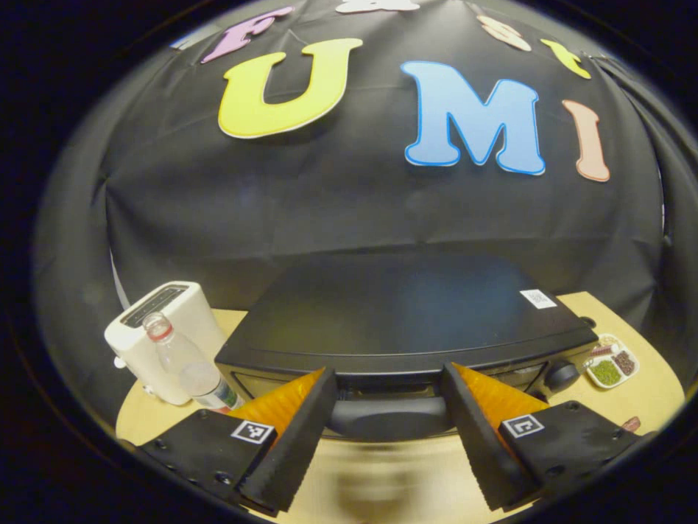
From this vantage point, how far off is the oven at x=403, y=313?
Roughly 195 millimetres.

For this image, determine the depth of the spot at x=315, y=360.
Depth: 151 millimetres.

How far is the spot at x=356, y=298 from me, looking through this camera?
Roughly 227 millimetres from the viewpoint.

How do the spot at x=255, y=239 and the spot at x=277, y=325 compare, which is closer to the camera?
Should be the spot at x=277, y=325.

